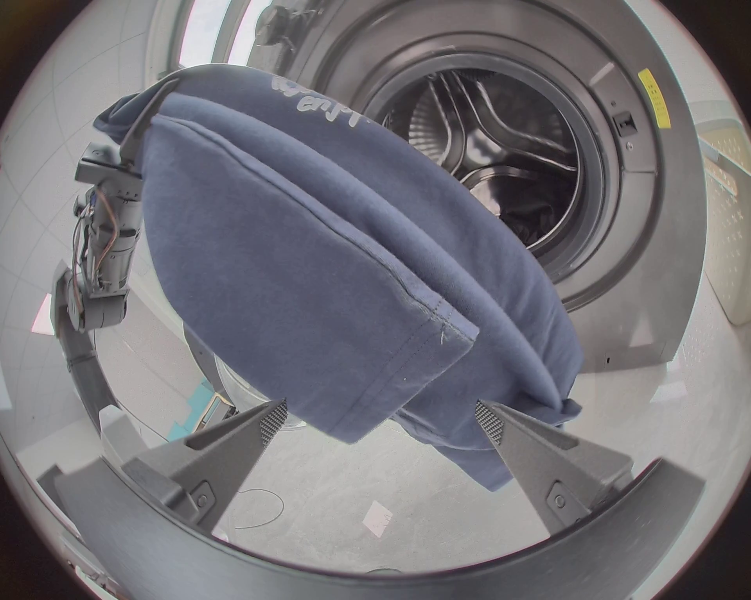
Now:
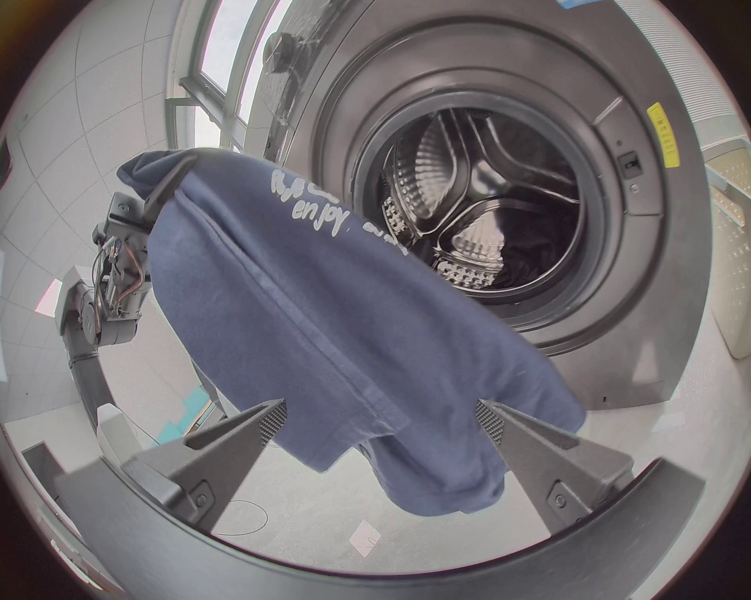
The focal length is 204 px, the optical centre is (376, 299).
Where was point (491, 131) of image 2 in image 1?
[485, 100]
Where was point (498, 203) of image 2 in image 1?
[493, 171]
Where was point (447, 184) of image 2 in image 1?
[441, 155]
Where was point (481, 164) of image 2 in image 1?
[476, 133]
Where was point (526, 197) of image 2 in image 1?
[522, 164]
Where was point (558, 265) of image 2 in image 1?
[558, 226]
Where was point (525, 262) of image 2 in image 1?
[524, 226]
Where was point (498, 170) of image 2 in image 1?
[493, 138]
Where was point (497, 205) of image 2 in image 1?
[492, 173]
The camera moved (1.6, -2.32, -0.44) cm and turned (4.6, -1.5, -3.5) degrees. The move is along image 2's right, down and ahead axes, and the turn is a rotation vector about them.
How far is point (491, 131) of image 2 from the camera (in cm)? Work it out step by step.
In image 1: (485, 100)
Lens distortion: too large to triangulate
Depth by eye ≈ 30.0 cm
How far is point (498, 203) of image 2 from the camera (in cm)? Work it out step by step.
In image 1: (493, 171)
Lens distortion: too large to triangulate
Depth by eye ≈ 39.7 cm
